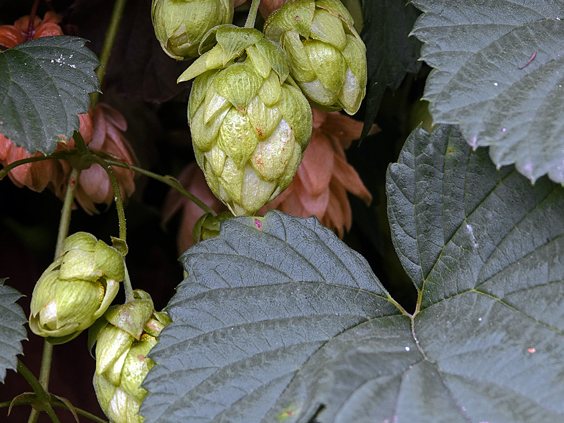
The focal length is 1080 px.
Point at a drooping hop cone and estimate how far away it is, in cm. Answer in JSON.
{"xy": [247, 118], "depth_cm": 23.4}
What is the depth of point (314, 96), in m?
0.250
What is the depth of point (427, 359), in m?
0.230
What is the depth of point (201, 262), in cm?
24.9
